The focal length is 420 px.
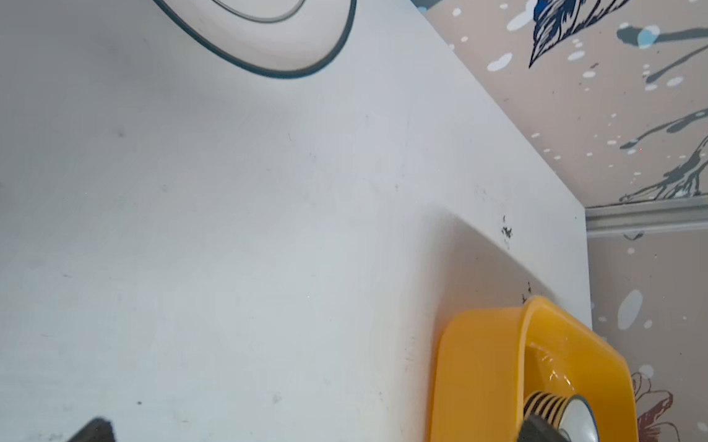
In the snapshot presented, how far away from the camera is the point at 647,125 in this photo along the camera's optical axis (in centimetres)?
56.3

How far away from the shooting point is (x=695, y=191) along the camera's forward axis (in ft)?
2.297

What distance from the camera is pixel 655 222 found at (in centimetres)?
75.1

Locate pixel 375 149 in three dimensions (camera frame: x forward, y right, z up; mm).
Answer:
(310, 14, 50)

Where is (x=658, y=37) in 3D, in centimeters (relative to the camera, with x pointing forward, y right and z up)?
(43.3, 29.5, 17.0)

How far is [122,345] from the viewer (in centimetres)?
16.0

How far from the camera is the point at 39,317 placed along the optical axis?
0.458ft

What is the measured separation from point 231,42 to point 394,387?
0.233 meters

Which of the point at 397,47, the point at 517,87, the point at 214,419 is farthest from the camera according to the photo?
the point at 517,87

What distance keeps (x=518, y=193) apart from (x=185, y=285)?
44.5cm

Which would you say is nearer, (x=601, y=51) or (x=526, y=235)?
(x=601, y=51)

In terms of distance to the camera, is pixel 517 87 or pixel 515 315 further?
pixel 517 87

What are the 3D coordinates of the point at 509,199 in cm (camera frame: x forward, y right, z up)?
(50.5, 17.7, 2.5)

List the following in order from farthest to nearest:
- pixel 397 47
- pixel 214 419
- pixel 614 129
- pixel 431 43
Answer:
1. pixel 614 129
2. pixel 431 43
3. pixel 397 47
4. pixel 214 419

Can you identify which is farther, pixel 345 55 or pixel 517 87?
pixel 517 87

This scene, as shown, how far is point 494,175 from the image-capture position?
477mm

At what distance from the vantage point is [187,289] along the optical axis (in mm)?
184

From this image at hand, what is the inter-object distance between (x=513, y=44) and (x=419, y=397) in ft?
1.124

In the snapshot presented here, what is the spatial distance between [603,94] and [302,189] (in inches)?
17.23

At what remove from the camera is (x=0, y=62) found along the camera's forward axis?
0.441 ft

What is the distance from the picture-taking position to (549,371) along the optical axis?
1.677ft

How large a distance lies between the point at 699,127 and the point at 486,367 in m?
0.475

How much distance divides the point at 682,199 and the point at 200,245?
0.794m
